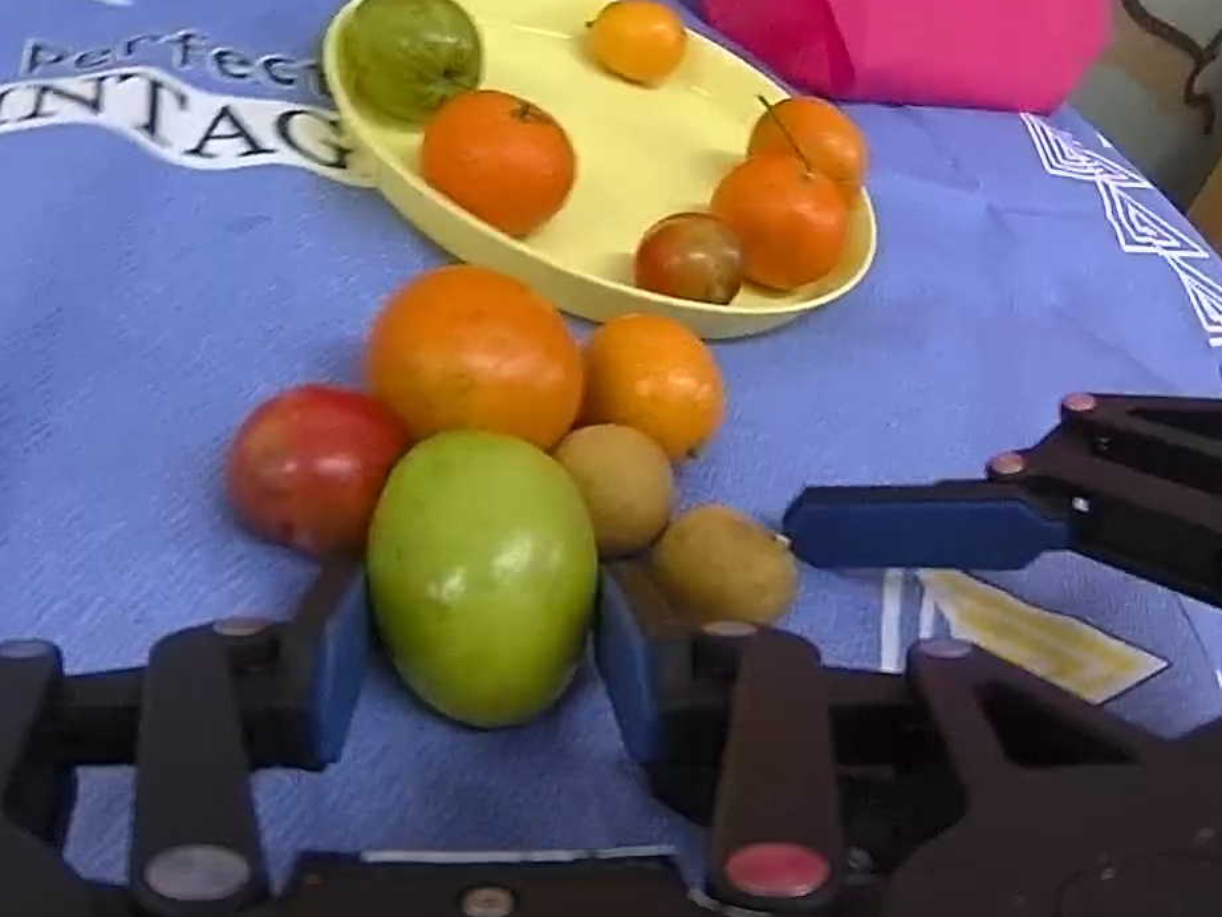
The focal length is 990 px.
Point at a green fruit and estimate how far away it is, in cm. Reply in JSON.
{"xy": [484, 576], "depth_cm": 13.6}
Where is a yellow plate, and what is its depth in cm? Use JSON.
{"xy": [539, 12], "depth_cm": 36.4}
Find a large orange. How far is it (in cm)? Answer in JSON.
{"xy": [475, 356], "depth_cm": 18.0}
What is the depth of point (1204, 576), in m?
0.144
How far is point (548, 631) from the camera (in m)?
0.137
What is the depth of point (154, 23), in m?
0.298
